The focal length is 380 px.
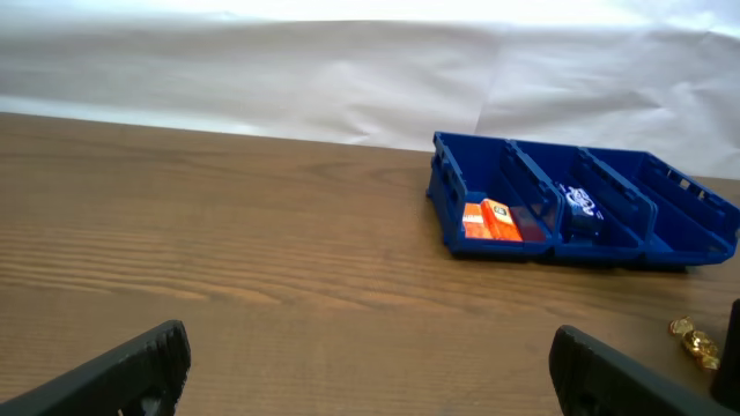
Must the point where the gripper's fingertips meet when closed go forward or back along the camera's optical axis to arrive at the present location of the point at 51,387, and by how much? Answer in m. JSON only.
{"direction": "back", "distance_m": 0.031}

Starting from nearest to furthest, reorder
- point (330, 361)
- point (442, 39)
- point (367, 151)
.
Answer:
point (330, 361) < point (442, 39) < point (367, 151)

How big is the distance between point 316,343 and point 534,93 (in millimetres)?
480

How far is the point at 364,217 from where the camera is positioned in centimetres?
45.0

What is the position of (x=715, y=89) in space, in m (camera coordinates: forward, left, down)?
(0.558, -0.530, -0.179)

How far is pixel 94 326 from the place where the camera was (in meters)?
0.285

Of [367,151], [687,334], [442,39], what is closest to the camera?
[687,334]

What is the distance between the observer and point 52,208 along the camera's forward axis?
1.309 feet

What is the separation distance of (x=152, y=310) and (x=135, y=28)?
0.411 meters

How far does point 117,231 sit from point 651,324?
1.740 ft

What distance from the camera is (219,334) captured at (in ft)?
0.958

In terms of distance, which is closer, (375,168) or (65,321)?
(65,321)

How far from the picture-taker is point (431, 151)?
0.613 m

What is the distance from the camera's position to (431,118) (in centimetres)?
57.6

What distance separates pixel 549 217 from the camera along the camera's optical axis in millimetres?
373

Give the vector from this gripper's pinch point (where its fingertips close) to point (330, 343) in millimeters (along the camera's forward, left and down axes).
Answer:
(199, 25, 71)

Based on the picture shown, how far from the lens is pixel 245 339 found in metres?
0.291

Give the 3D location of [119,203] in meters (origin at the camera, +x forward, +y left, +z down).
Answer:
(0.418, 0.272, -0.006)

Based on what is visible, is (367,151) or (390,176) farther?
(367,151)

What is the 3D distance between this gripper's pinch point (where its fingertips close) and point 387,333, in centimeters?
22.6

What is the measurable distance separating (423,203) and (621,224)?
0.722 feet

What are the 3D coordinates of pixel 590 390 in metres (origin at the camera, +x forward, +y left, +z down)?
(0.075, -0.046, 0.037)

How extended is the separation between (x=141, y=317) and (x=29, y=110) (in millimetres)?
496

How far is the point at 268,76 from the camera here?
1.775ft

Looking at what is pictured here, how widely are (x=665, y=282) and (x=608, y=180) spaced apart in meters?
0.124

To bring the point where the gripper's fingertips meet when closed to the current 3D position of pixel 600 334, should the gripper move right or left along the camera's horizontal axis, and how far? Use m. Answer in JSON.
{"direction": "right", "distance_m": 0.213}

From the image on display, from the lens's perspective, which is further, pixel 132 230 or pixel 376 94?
pixel 376 94
